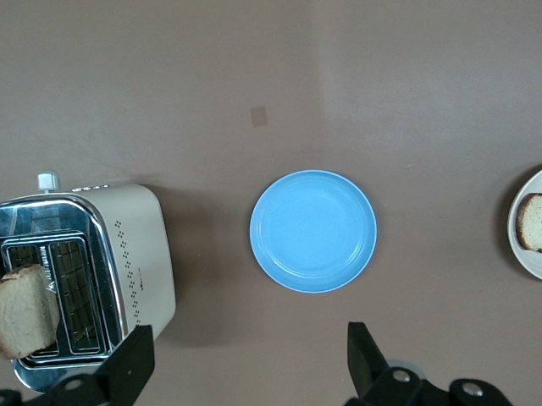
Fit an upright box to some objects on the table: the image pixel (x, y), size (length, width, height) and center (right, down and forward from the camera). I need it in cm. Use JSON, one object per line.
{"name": "blue plate", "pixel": [313, 231], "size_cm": [19.6, 19.3, 1.7], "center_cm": [6.7, 4.6, 53.0]}

